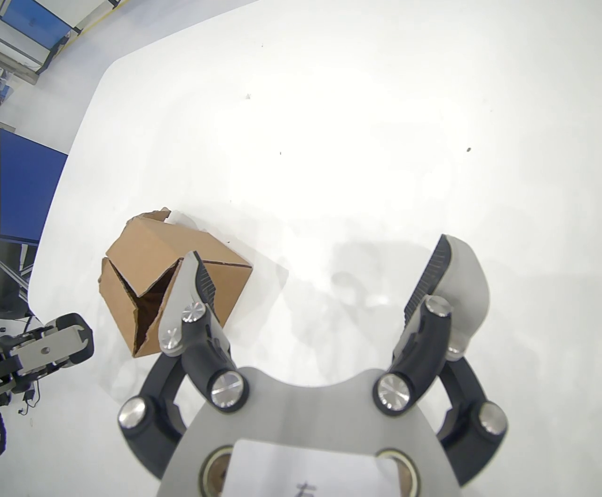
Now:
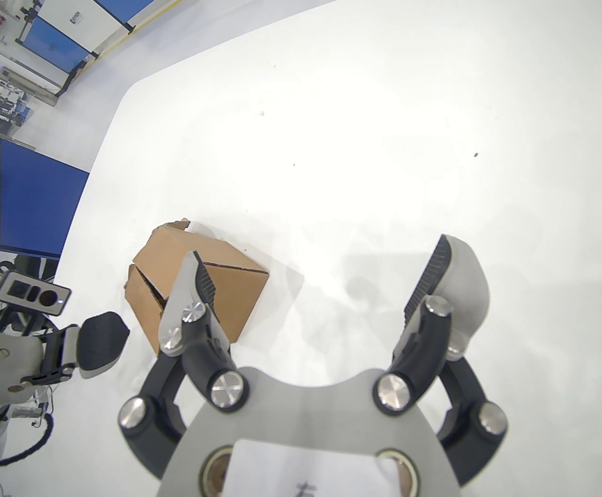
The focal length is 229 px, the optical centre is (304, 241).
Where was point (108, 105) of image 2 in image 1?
[90, 83]
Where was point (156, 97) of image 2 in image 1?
[137, 75]
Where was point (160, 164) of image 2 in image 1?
[141, 148]
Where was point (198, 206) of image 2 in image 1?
[179, 194]
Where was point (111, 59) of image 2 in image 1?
[94, 34]
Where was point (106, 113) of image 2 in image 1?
[87, 92]
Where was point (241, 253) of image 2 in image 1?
[225, 245]
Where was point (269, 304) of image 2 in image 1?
[254, 298]
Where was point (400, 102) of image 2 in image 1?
[396, 87]
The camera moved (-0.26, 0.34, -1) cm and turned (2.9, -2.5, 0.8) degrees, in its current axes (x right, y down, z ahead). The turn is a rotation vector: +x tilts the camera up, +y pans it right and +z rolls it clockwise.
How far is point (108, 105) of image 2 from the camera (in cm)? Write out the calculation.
Same point in image 1: (90, 83)
Lens distortion: too large to triangulate
Depth by eye ≈ 244.2 cm
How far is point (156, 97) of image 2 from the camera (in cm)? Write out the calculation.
Same point in image 1: (137, 75)
Lens distortion: too large to triangulate
Depth by eye ≈ 46.0 cm
